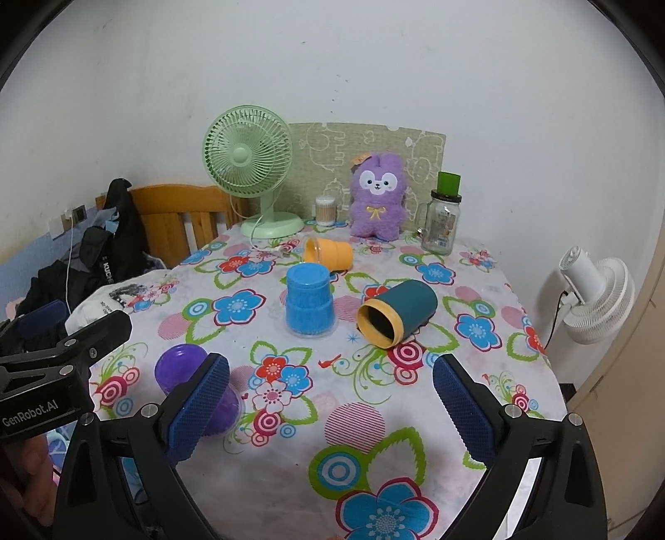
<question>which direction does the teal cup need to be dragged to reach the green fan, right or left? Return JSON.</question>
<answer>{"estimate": "left"}</answer>
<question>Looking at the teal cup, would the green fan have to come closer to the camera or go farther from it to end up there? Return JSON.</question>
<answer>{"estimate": "closer"}</answer>
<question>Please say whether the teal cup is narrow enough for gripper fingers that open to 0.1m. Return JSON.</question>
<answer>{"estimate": true}</answer>
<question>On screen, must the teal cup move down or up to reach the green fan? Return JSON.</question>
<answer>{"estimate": "up"}</answer>
